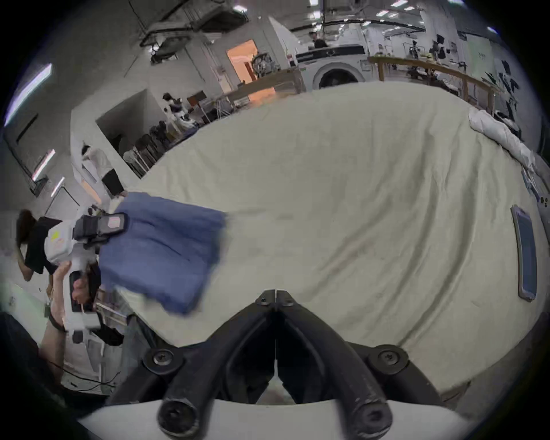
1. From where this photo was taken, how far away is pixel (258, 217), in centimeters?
24.9cm.
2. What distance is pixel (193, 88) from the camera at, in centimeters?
403.4cm.
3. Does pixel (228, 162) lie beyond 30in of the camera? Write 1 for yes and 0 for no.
0
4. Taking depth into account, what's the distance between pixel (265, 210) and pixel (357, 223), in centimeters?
13.6cm.
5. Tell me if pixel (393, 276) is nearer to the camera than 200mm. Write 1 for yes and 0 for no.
1
